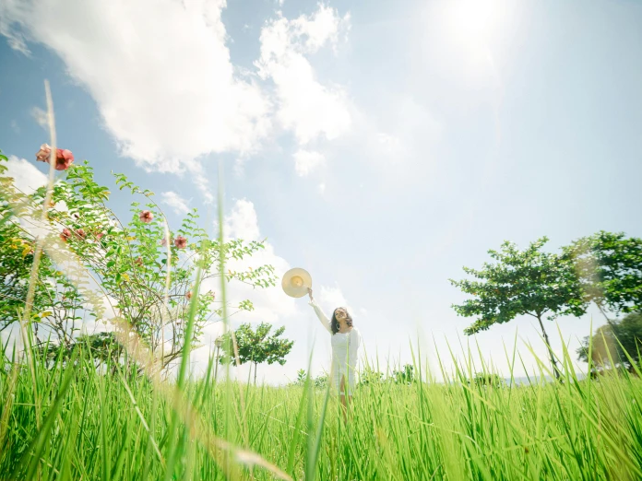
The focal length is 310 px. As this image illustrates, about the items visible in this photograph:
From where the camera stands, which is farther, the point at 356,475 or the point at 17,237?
the point at 17,237

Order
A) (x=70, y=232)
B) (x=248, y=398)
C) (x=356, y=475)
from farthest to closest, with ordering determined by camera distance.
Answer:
(x=70, y=232), (x=248, y=398), (x=356, y=475)

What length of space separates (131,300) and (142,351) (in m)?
0.90

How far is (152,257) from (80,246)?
0.88 meters

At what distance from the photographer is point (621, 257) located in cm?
1780

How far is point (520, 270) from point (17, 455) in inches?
925

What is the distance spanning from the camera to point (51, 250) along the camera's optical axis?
242 centimetres

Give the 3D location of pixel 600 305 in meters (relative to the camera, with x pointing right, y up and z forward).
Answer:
(0.83, -0.19, 0.93)

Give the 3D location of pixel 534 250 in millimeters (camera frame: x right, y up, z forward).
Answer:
(13953, -645, 20469)

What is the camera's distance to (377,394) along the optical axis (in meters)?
1.87

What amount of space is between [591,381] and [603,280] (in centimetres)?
2217

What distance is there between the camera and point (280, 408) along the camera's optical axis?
350 centimetres

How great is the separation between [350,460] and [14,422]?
1.31 meters

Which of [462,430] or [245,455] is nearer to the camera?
[245,455]

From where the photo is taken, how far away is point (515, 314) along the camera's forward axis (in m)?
19.4

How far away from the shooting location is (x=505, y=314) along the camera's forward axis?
1968 centimetres

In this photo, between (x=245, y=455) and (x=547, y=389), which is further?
(x=547, y=389)

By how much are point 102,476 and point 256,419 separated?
1.49 meters

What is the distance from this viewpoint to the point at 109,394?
137 centimetres

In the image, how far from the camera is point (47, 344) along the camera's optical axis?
1471 mm

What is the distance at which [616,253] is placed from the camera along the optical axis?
18.0m

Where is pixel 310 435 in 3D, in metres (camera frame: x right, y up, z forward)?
(-0.02, -0.32, 0.51)

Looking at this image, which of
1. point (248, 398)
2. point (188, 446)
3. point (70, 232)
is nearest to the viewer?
point (188, 446)
